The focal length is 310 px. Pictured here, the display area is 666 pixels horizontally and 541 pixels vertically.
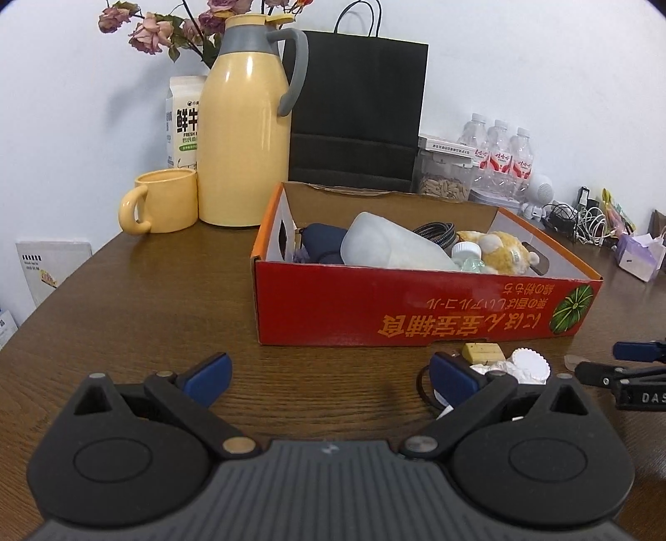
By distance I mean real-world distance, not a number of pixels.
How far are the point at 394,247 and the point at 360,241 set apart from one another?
0.085 feet

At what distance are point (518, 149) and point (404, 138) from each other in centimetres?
31.7

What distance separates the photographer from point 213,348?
21.5 cm

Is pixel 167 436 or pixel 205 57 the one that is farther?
pixel 205 57

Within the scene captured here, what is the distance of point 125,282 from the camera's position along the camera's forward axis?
0.909 feet

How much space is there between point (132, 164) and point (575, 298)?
850mm

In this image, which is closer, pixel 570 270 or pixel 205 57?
pixel 570 270

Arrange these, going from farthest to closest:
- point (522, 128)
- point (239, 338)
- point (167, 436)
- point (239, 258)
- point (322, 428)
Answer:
point (522, 128) → point (239, 258) → point (239, 338) → point (322, 428) → point (167, 436)

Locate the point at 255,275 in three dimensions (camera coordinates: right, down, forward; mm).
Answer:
(-47, -1, 191)

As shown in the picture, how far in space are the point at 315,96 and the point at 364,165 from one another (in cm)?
15.3

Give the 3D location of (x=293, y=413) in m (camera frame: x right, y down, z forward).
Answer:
(-0.023, 0.082, 0.174)

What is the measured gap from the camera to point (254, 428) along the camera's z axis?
0.16 metres

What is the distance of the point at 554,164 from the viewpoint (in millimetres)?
625

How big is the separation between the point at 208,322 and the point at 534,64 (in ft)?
2.80

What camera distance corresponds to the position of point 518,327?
0.775 feet

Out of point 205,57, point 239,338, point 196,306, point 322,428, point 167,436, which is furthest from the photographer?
point 205,57

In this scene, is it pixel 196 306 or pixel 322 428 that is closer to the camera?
pixel 322 428

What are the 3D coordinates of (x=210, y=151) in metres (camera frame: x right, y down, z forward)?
(-0.163, -0.171, 0.374)

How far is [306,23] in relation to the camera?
47.7cm

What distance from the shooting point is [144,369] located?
0.19 m

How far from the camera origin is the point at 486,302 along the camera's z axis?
0.21 metres

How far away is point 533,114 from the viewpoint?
0.56m

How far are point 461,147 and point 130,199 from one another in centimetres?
51.8
